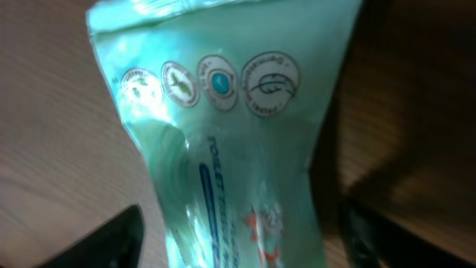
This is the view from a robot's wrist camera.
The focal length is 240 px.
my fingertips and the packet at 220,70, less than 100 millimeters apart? yes
